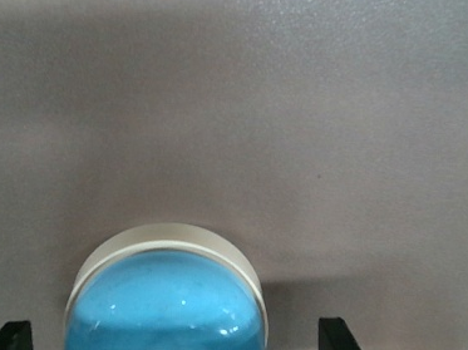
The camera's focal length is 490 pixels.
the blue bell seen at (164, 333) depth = 4.9 in
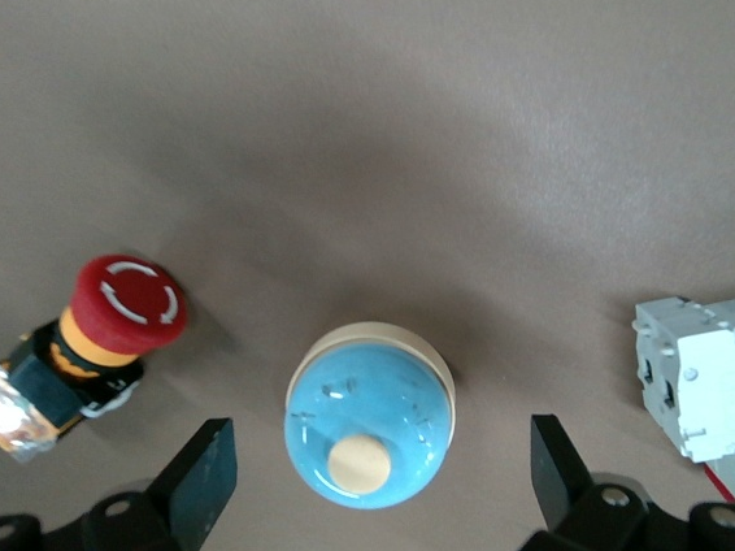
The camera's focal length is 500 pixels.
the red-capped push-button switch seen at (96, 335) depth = 6.3 in
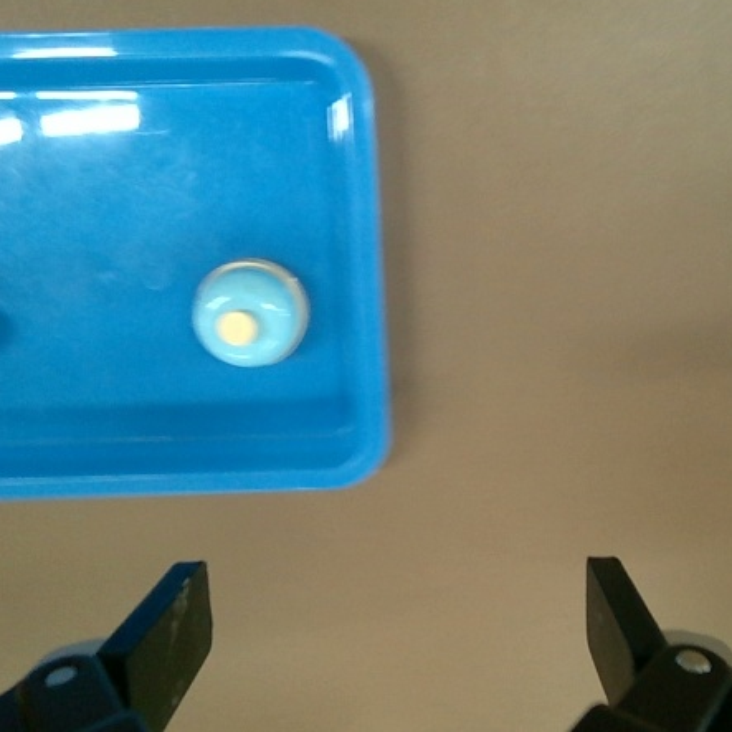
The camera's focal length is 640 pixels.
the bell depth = 13.8 in
